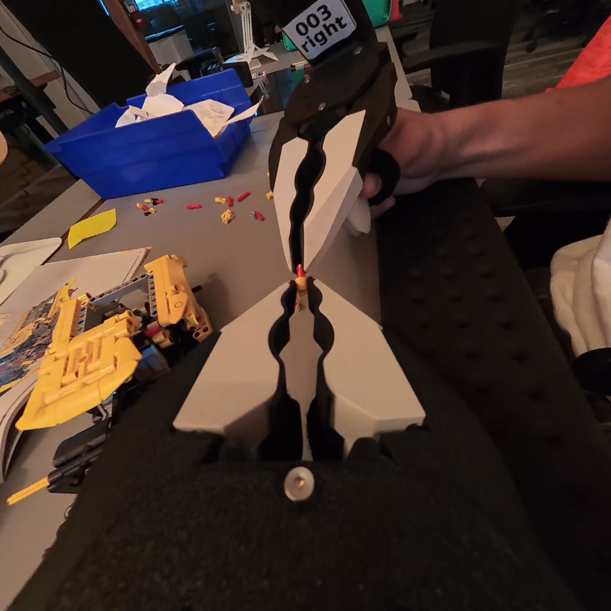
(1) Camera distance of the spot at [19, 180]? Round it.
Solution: Around 219 centimetres.
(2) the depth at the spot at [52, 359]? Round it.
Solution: Around 16 centimetres.
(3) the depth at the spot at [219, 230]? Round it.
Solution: Around 34 centimetres.
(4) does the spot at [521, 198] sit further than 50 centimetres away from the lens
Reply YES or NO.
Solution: NO.
